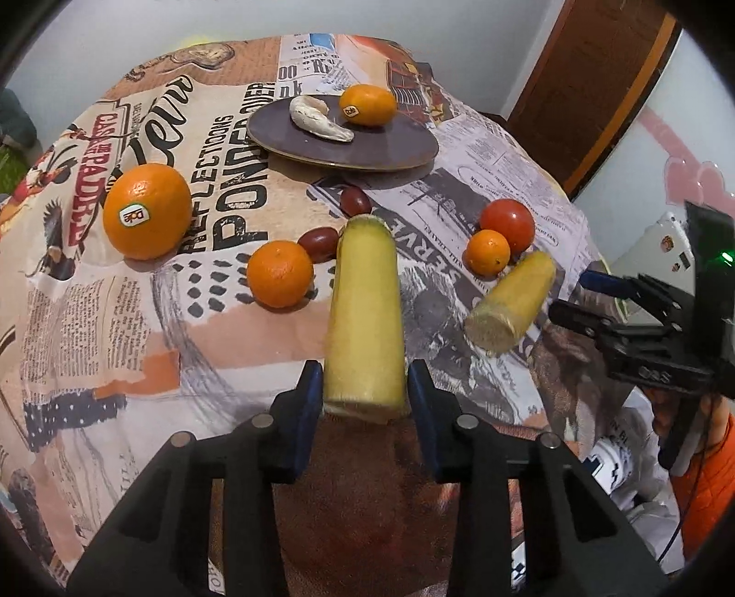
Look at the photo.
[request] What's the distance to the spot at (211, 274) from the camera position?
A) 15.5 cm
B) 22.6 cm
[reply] A
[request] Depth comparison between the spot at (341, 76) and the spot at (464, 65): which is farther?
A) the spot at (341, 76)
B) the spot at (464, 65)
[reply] B
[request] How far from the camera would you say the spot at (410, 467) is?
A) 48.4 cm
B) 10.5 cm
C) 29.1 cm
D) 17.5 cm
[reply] B
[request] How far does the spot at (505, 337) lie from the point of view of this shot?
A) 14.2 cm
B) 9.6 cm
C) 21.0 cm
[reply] A
